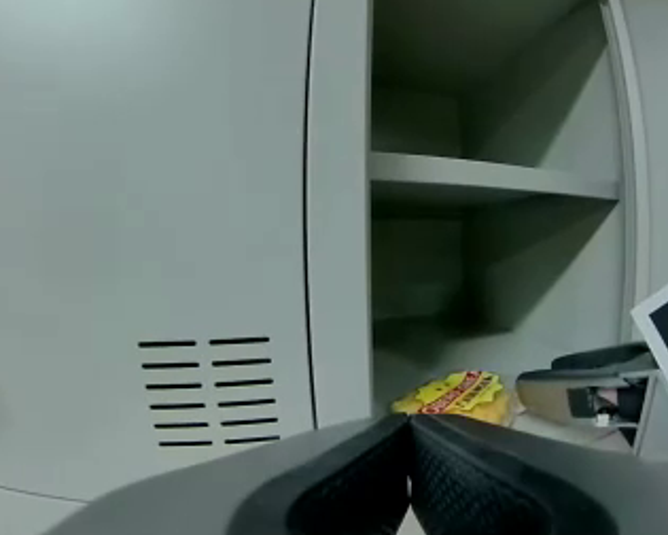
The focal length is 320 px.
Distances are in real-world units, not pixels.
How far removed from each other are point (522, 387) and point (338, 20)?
25.9 cm

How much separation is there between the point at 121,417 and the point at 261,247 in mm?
113

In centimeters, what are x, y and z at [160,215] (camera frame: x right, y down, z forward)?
(-8.0, -2.3, 14.3)

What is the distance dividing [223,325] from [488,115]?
0.531m

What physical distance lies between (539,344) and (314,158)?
406 millimetres

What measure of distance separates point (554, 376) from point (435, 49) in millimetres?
454

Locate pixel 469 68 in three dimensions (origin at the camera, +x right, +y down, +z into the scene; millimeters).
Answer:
(209, -326, 437)

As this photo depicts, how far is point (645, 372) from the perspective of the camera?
0.340 ft

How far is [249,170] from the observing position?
0.147 metres

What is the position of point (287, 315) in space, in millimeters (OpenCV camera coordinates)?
(-22, 23, 154)

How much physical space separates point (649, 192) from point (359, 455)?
303 mm

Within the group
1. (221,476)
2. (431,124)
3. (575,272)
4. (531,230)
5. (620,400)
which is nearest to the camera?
(221,476)

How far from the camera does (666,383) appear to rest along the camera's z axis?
0.089m

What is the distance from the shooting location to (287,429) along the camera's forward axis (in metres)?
0.158

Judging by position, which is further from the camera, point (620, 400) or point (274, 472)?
point (620, 400)

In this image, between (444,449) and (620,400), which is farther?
(620,400)

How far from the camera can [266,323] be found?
0.502 feet

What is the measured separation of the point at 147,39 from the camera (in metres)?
0.133

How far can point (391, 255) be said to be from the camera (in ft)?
1.877

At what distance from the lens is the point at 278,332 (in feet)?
0.505

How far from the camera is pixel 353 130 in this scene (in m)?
0.152

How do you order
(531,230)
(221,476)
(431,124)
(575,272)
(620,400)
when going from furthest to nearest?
1. (431,124)
2. (531,230)
3. (575,272)
4. (620,400)
5. (221,476)

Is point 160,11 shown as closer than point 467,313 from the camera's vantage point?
Yes
